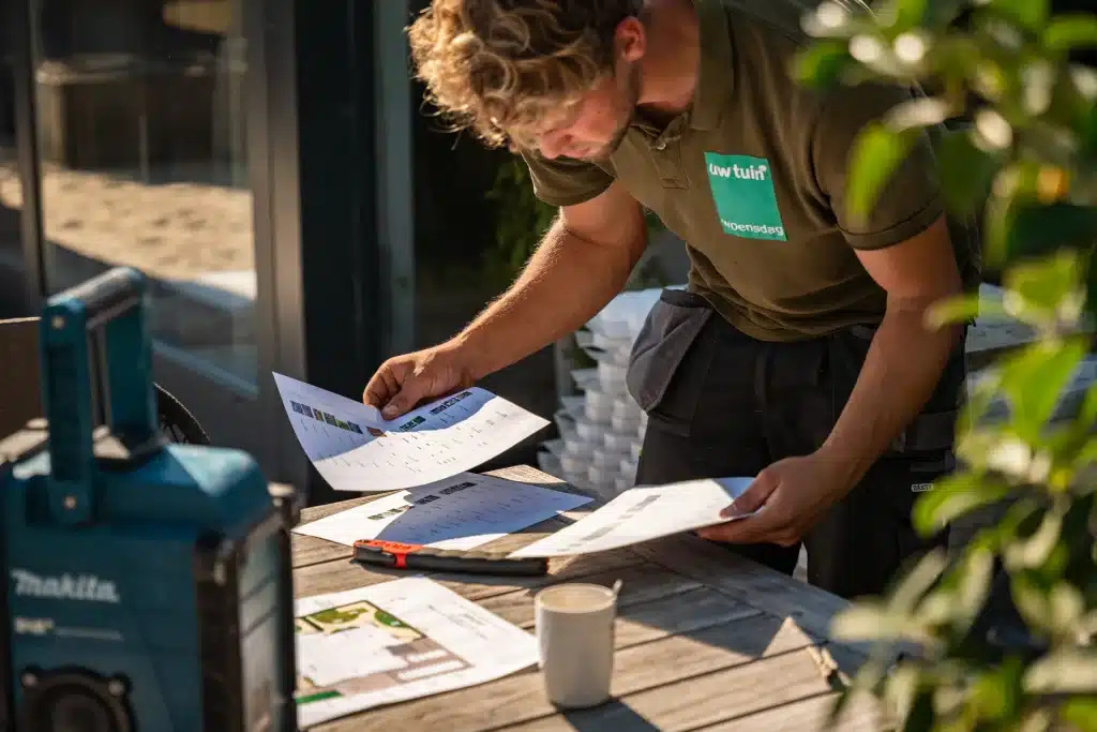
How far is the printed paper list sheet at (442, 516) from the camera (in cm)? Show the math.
Edges: (295, 530), (591, 499)
Physical size ≈ 26.9 cm
Size in the image = sqrt((591 - 295)^2 + (530 - 499)^2) = 298 px
Focal length ≈ 3690 px
Depth = focal length * physical size / size in the image = 3690 * 26.9 / 298 = 333.1 cm
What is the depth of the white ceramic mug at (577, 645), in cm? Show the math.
Edges: (576, 582), (576, 709)
Physical size ≈ 9.9 cm
Size in the image = 709 - 582 = 127 px
Depth = focal length * physical size / size in the image = 3690 * 9.9 / 127 = 287.6 cm
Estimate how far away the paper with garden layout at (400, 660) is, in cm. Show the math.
Edges: (296, 695), (534, 637)
Physical size ≈ 20.0 cm
Size in the image = sqrt((534 - 296)^2 + (695 - 637)^2) = 245 px
Depth = focal length * physical size / size in the image = 3690 * 20.0 / 245 = 301.2 cm
